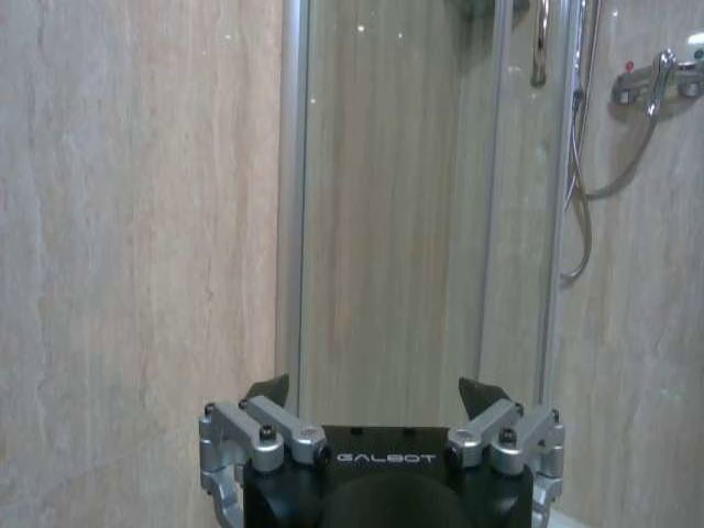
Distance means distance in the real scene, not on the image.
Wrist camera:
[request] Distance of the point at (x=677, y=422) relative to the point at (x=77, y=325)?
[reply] 50.4 inches
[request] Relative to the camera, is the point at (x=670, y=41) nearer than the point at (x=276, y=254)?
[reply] no
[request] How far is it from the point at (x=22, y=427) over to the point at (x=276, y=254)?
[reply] 14.3 inches
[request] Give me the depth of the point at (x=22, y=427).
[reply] 15.8 inches
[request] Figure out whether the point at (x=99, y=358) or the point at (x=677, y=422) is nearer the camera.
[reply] the point at (x=99, y=358)
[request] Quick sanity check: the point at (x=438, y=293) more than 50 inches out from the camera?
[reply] no
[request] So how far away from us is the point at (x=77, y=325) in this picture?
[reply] 16.9 inches
